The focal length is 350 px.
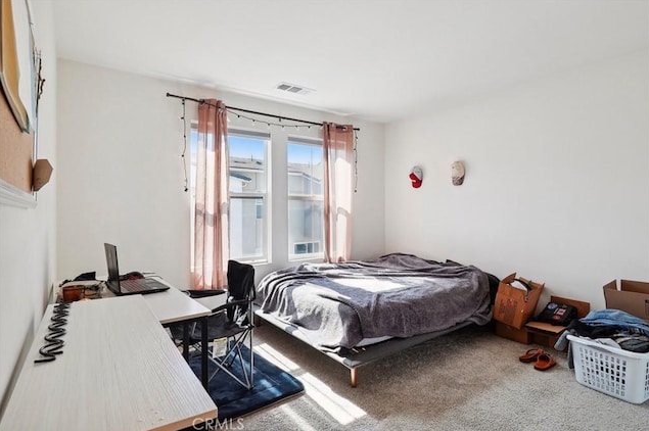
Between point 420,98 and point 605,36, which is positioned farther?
point 420,98

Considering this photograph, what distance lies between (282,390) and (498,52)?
10.2ft

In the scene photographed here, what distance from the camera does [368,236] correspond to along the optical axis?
16.5ft

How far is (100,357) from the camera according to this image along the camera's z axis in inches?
43.6

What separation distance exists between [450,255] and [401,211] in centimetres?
98

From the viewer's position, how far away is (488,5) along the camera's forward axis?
2217 mm

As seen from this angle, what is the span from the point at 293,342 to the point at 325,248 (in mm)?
1481

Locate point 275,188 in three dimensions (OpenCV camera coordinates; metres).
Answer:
(-0.59, -0.32, 4.17)

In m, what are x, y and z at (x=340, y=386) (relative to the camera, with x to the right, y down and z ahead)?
(0.12, 1.21, 2.45)

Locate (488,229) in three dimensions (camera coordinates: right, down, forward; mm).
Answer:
(1850, 156, 3925)

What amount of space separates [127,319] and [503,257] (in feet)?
11.8

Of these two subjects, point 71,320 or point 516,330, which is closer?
point 71,320

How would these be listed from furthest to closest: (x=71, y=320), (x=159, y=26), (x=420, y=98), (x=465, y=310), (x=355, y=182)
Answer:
(x=355, y=182) → (x=420, y=98) → (x=465, y=310) → (x=159, y=26) → (x=71, y=320)

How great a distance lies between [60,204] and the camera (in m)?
2.96

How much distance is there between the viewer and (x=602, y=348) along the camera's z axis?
2364 millimetres

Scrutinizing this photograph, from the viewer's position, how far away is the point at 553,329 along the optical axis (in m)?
3.01

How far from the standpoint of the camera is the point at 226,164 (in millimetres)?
3676

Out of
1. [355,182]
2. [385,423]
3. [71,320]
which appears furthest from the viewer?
[355,182]

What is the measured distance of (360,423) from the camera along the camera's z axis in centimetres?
204

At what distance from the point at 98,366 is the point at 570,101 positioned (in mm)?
4009

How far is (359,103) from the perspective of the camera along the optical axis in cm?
422

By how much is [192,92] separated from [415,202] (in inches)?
121
